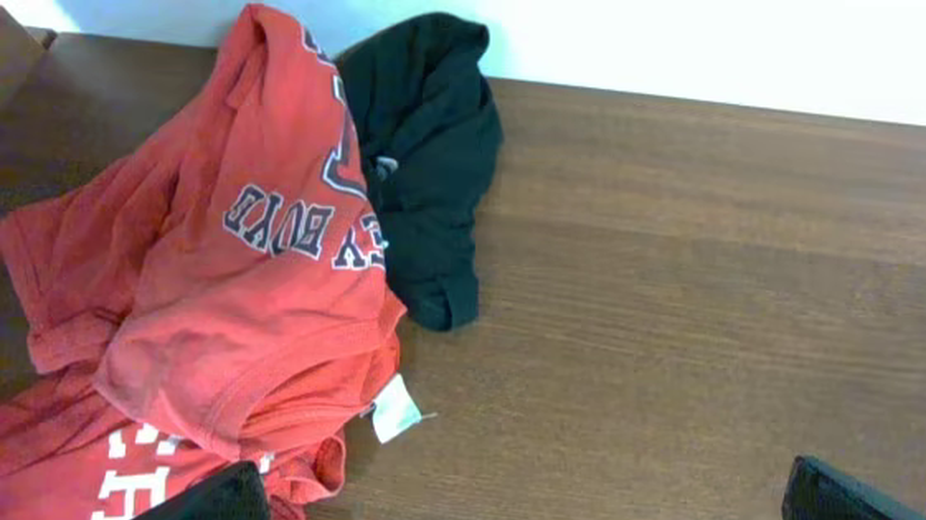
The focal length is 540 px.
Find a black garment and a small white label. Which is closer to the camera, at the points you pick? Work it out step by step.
Black garment: pixel (416, 85), depth ≈ 42.9 cm
Small white label: pixel (398, 413), depth ≈ 37.1 cm
Compare the depths: 37.1 < 42.9
Closer: small white label
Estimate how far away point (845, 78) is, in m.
0.45
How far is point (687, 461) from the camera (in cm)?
36.1
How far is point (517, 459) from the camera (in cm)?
36.1
